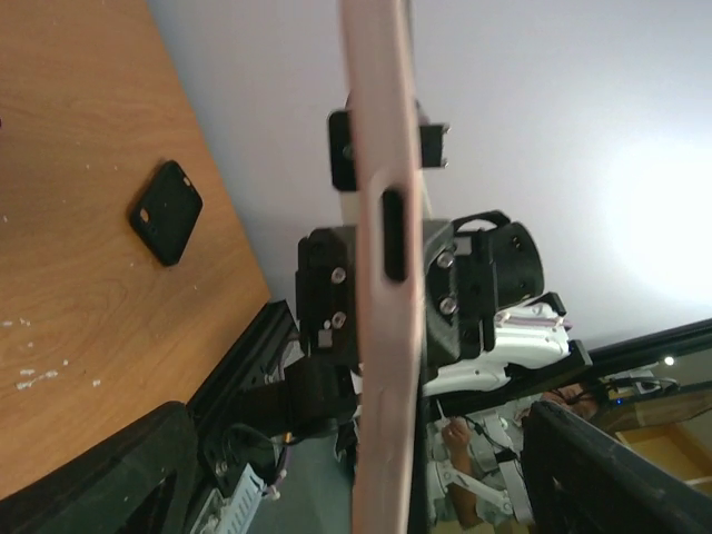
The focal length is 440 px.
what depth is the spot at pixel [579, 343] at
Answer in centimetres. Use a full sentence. The spot at pixel [579, 343] lies at roughly 47.6 centimetres from the camera.
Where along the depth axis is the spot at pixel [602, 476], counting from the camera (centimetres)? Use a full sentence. The range from the camera to the spot at pixel [602, 476] is 6.4 centimetres.
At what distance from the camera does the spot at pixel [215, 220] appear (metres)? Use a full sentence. The depth of the spot at pixel [215, 220] is 0.657 metres.
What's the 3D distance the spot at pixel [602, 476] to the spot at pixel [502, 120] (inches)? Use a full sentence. The spot at pixel [602, 476] and the spot at pixel [502, 120] sit about 28.5 inches from each other.
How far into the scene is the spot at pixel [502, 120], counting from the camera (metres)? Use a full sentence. The estimated depth of the spot at pixel [502, 120] from the camera is 0.704 metres.
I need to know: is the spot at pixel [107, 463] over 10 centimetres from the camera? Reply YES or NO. NO
